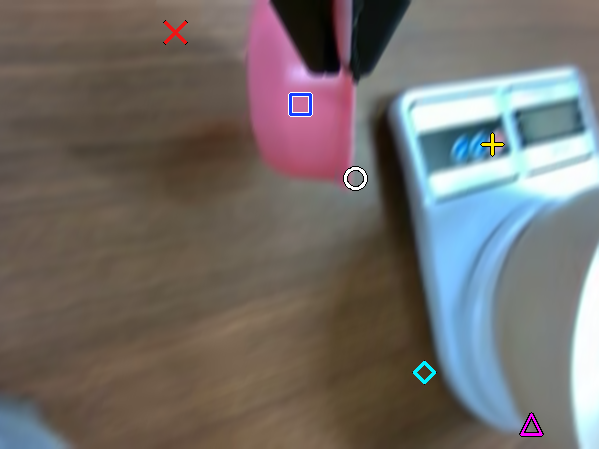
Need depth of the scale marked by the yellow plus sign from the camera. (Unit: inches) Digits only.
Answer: 10.0
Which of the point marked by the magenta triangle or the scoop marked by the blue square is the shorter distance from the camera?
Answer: scoop marked by the blue square
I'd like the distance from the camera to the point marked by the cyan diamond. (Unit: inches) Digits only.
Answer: 10.4
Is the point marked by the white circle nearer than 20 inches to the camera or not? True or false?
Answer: True
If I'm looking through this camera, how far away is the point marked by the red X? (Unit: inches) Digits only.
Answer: 8.1
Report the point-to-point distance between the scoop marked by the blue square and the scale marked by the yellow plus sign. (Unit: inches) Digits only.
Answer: 6.4
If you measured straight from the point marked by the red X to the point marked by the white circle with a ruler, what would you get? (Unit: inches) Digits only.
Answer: 4.4
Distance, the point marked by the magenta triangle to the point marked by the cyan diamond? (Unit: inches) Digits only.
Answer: 2.6
